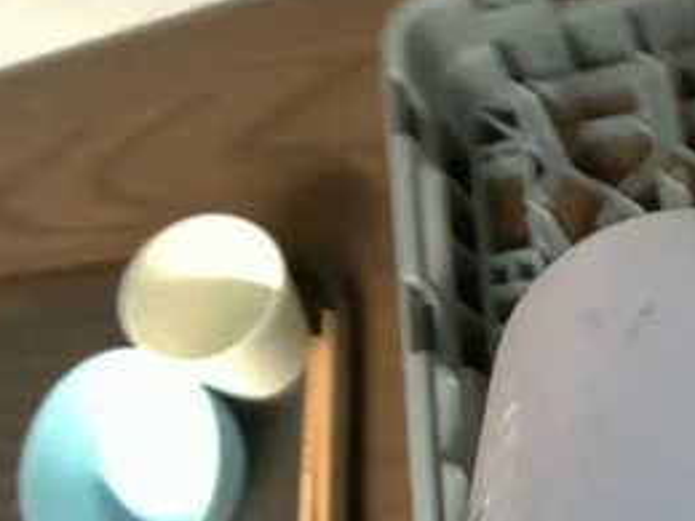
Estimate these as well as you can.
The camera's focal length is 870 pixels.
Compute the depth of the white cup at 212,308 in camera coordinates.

0.420m.

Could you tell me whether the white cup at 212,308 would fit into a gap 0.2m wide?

Yes.

